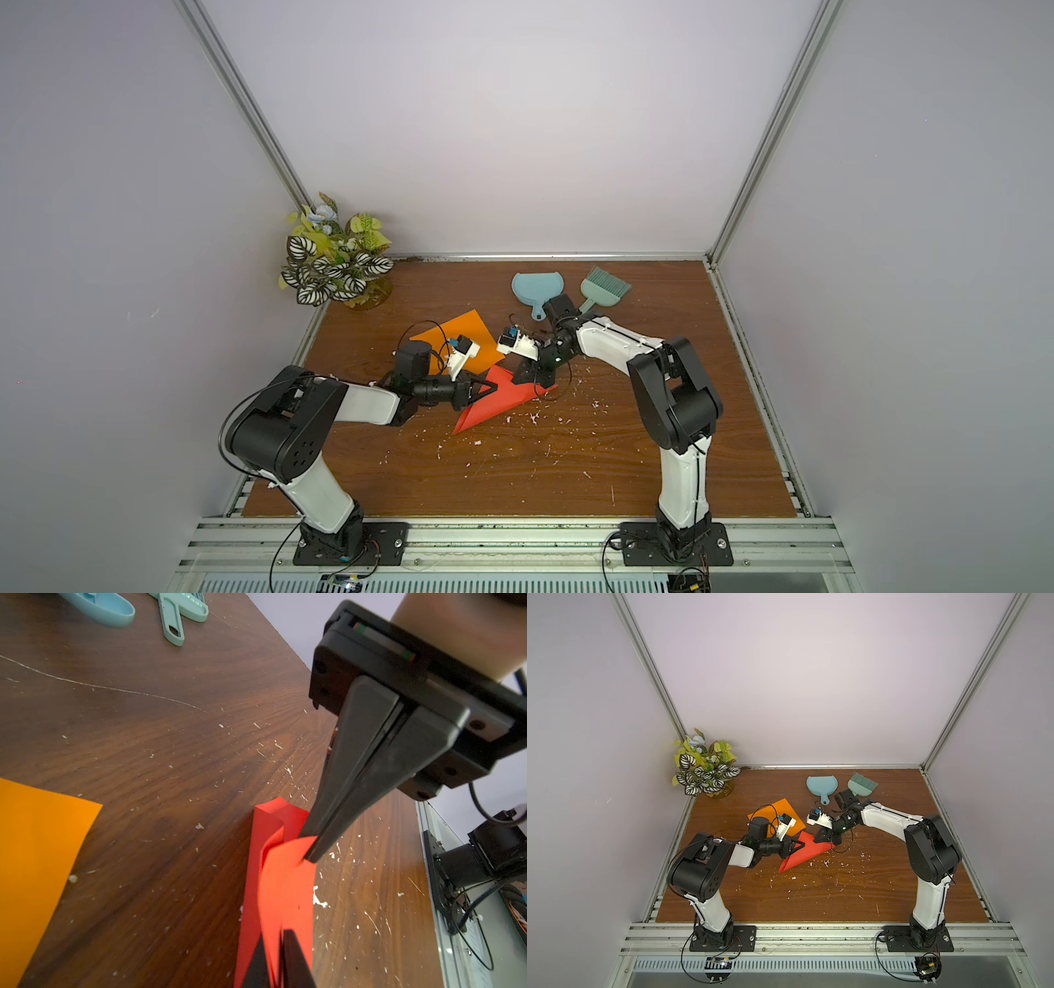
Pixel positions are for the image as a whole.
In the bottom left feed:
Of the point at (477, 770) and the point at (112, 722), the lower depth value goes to the point at (477, 770).
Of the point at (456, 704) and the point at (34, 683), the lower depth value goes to the point at (456, 704).
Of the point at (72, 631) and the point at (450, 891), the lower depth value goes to the point at (72, 631).
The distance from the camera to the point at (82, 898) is 11 cm.
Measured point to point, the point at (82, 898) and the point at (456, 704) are 19 cm apart.
